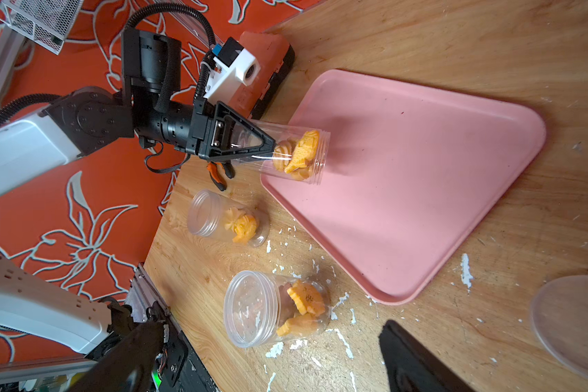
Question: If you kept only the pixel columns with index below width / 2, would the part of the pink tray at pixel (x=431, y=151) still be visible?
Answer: No

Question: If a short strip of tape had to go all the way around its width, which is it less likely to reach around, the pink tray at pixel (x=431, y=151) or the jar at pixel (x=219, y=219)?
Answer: The pink tray

